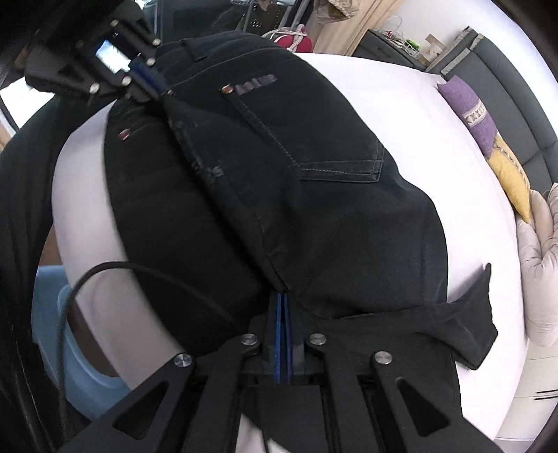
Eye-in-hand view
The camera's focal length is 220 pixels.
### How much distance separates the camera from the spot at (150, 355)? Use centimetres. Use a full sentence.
The depth at the spot at (150, 355) is 13.2 cm.

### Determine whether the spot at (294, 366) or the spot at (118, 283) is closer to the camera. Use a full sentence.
Between the spot at (294, 366) and the spot at (118, 283), the lens is nearest to the spot at (294, 366).

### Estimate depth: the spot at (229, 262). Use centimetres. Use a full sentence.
Measured from the camera, the spot at (229, 262) is 15.0 cm away.

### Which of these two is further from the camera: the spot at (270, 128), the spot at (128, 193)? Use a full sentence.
Between the spot at (270, 128) and the spot at (128, 193), the greater distance from the camera belongs to the spot at (270, 128).

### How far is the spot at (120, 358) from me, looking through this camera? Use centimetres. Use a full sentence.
The estimated depth of the spot at (120, 358) from the camera is 12.4 cm.

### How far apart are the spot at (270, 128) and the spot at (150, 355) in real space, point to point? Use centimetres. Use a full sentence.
The actual distance between the spot at (270, 128) and the spot at (150, 355) is close to 21.8 cm.

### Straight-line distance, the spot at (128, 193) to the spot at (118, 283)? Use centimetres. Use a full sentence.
A straight line from the spot at (128, 193) to the spot at (118, 283) would be 7.3 cm long.

